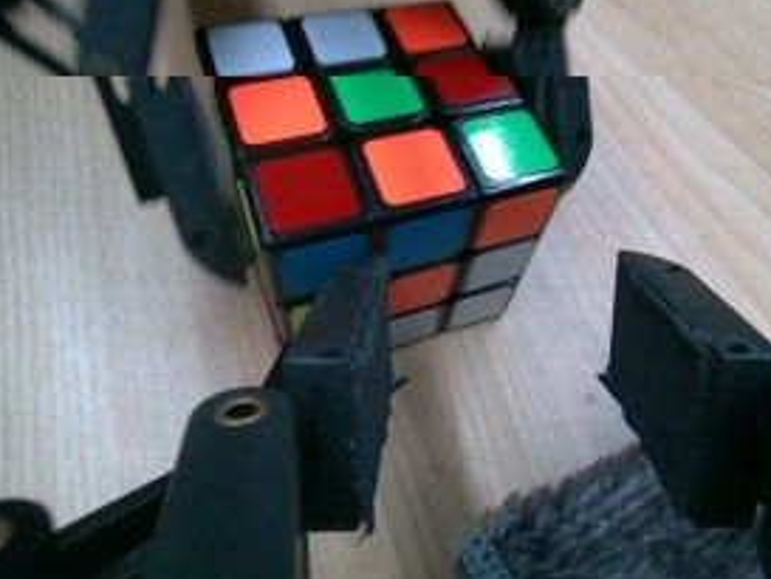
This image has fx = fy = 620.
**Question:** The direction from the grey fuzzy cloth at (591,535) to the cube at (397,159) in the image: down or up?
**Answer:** Up.

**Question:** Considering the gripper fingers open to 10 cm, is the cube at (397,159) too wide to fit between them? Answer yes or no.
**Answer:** No.

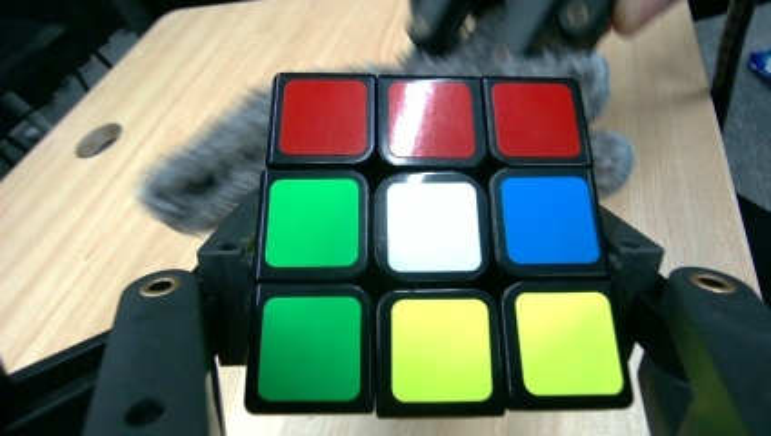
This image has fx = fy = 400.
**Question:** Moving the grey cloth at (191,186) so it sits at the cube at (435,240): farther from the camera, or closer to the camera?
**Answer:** Closer.

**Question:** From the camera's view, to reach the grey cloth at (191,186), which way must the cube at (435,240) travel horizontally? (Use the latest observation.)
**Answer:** Left.

